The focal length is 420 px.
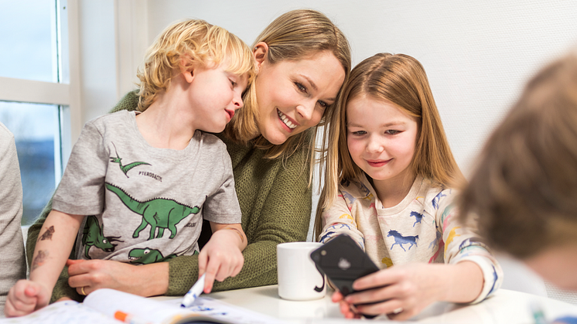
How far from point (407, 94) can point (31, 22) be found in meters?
1.30

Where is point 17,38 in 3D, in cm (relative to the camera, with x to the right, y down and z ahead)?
(-90, -41, 139)

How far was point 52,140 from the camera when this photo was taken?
4.94 feet

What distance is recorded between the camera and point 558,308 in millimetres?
621

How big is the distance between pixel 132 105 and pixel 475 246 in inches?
29.4

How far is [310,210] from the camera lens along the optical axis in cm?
97

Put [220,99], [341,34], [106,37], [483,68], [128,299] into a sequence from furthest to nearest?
[106,37] > [483,68] > [341,34] > [220,99] > [128,299]

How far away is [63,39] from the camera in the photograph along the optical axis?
1.53 m

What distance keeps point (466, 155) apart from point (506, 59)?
0.29 meters

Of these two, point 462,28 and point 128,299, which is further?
point 462,28

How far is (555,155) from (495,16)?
1.01 m

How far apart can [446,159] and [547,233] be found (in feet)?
2.03

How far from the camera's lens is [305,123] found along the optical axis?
95cm

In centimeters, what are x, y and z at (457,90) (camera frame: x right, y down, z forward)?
(50, -21, 122)

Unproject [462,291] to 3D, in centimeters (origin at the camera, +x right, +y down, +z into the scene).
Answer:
(26, 19, 62)

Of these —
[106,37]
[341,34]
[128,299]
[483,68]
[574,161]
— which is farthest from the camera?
[106,37]

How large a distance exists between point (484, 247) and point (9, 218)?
851 mm

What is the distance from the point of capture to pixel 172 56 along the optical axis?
79 cm

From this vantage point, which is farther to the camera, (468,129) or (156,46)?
(468,129)

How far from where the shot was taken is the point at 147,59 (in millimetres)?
829

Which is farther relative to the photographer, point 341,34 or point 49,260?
point 341,34

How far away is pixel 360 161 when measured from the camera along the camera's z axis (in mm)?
914

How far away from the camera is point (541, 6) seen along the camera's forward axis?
3.60 ft
